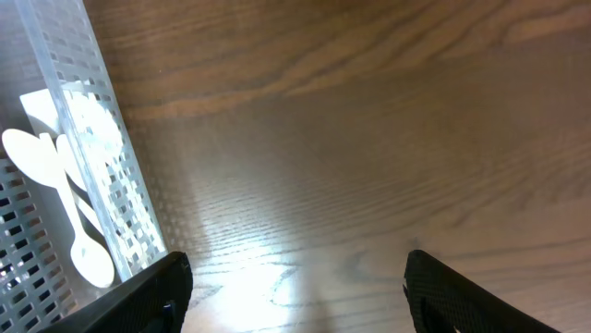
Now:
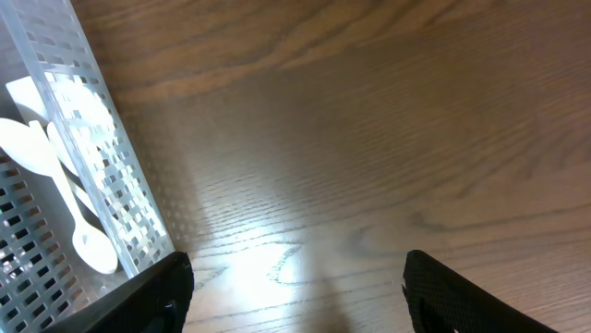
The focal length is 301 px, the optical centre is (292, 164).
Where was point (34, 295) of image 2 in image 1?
[28, 307]
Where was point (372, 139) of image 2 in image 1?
[372, 166]
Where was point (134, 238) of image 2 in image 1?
[134, 254]
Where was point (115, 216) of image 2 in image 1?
[118, 232]
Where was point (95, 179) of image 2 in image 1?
[102, 195]
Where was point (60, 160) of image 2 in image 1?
[67, 173]
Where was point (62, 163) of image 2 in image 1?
[68, 176]
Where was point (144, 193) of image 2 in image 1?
[146, 209]
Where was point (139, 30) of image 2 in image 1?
[154, 51]
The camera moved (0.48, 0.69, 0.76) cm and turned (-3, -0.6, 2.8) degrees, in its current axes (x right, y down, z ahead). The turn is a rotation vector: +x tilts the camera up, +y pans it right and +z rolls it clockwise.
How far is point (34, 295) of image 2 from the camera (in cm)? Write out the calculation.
In image 1: (28, 307)
Lens distortion: small
With the camera's turn undone = (28, 307) rotated by (3, 0.6, -2.8) degrees = (46, 299)
Disparity in x = 46 − 34 = 12 px
Pixels from centre = 46 − 292 = -246 px
Depth = (focal length × move right − pixels from centre × move ahead) / disparity = (301 × 0.48 − (-246) × 0.76) / 12 = (144.48 − (-186.96)) / 12 = 331.44 / 12 = 27.6 cm
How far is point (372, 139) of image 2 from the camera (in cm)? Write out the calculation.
In image 1: (372, 166)
Lens distortion: small
With the camera's turn undone = (372, 166) rotated by (3, 0.6, -2.8) degrees = (375, 146)
Disparity in y = 146 − 139 = 7 px, too small to triangulate
Estimated depth ≈ 30.3 cm
